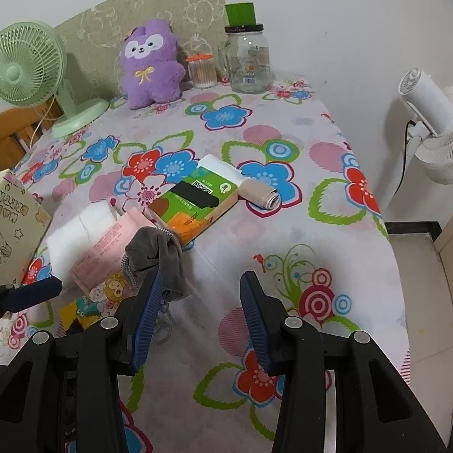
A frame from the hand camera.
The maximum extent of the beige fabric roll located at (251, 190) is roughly 43 mm.
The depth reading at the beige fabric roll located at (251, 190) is 216 mm.
